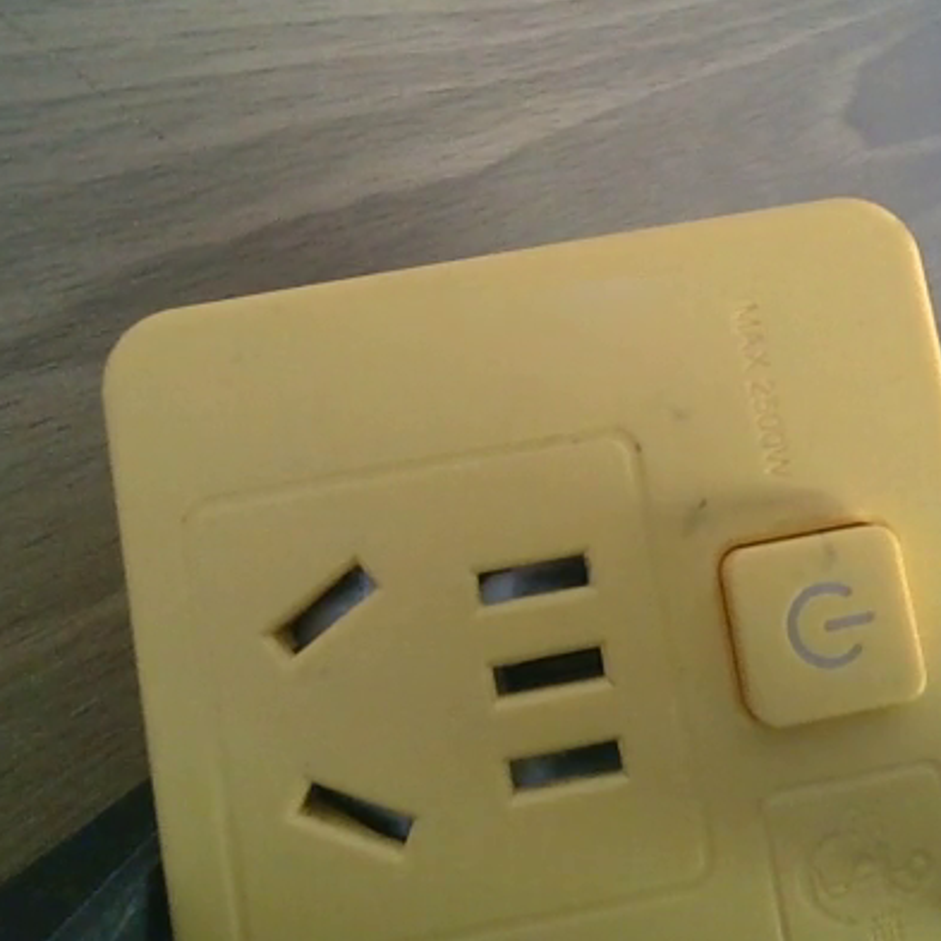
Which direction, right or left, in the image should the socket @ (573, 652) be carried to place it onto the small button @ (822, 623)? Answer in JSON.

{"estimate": "right"}

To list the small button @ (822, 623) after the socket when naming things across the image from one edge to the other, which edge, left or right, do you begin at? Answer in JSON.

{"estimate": "left"}

